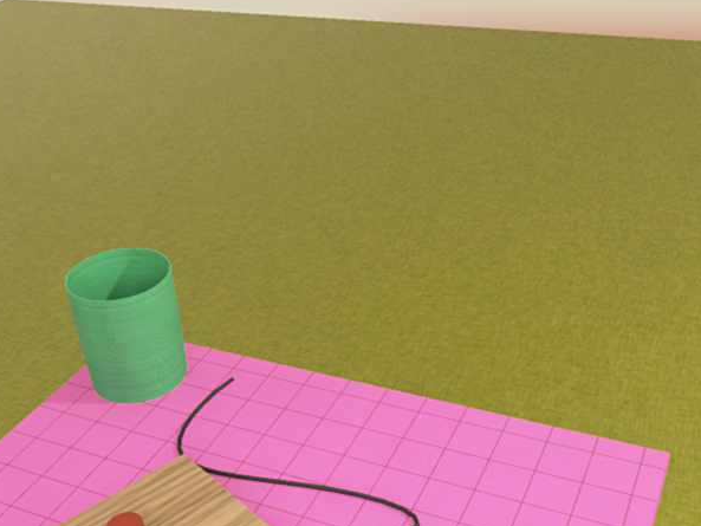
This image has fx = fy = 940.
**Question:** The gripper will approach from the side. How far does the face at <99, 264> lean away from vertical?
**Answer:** 0 degrees.

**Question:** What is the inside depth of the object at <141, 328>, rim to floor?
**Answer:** 0.141 m.

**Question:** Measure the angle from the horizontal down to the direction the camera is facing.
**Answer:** 30 degrees.

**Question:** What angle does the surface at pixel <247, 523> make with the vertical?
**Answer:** 90 degrees.

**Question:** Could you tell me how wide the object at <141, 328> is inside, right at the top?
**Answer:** 0.122 m.

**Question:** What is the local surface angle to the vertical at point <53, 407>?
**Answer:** 90 degrees.

